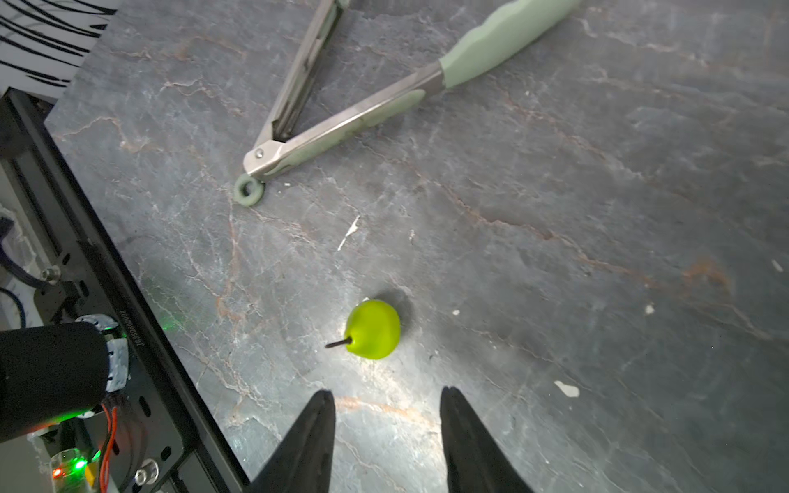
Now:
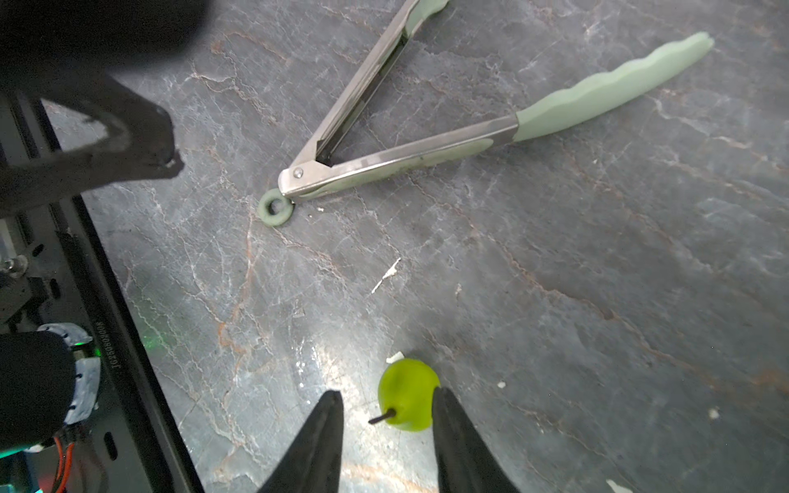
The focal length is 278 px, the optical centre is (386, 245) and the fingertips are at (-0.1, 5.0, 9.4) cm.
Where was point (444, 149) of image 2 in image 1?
[380, 106]
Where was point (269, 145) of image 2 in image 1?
[237, 134]
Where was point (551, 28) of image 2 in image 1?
out of view
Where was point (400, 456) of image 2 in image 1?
[375, 385]
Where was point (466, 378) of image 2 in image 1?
[425, 311]
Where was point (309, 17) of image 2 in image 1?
[257, 8]
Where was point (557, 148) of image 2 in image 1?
[491, 87]
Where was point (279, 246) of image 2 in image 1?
[256, 223]
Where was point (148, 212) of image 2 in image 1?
[148, 212]
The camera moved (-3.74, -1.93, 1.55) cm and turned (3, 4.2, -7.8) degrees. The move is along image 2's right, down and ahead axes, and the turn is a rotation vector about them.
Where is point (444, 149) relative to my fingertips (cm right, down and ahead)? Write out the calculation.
In image 1: (380, 106)
Lens distortion: small
Corrected for the turn = (380, 106) rotated by (-3, -4.2, 7.8) degrees = (378, 123)
Parallax in x = 378 - 444 = -66 px
Pixels from centre = 378 - 386 = -8 px
Depth = (focal length * move right - pixels from centre * move ahead) / parallax = (278 * (-3.74) - (-8) * 1.55) / (-66) = (-1039.72 - (-12.4)) / (-66) = -1027.32 / (-66) = 15.6 cm
Right of the camera ≈ 3.3 cm
Down from the camera ≈ -5.1 cm
From the fingertips = (right, down, depth) - fingertips = (3.3, -5.1, 15.6) - (-0.1, 5.0, 9.4) = (3.4, -10.1, 6.2) cm
Between the fingers? no
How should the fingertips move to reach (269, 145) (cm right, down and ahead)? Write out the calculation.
In image 1: (237, 134)
Lens distortion: small
Corrected for the turn = (237, 134) rotated by (-3, -4.2, 7.8) degrees = (229, 126)
Parallax in x = 229 - 269 = -40 px
Pixels from centre = 229 - 386 = -157 px
Depth = (focal length * move right - pixels from centre * move ahead) / parallax = (278 * (-3.74) - (-157) * 1.55) / (-40) = (-1039.72 - (-243.35)) / (-40) = -796.37 / (-40) = 19.9 cm
Right of the camera ≈ -8.4 cm
Down from the camera ≈ -6.7 cm
From the fingertips = (right, down, depth) - fingertips = (-8.4, -6.7, 19.9) - (-0.1, 5.0, 9.4) = (-8.3, -11.7, 10.5) cm
Between the fingers? no
